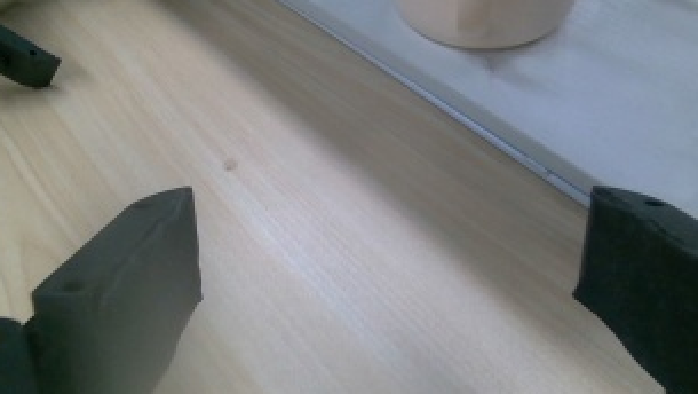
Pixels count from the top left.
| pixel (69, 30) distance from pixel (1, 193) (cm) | 11.6 |
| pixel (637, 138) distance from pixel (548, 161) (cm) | 3.3 |
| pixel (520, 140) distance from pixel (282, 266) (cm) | 10.0 |
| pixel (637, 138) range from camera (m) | 0.182 |
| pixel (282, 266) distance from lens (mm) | 176 |
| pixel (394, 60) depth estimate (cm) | 22.3 |
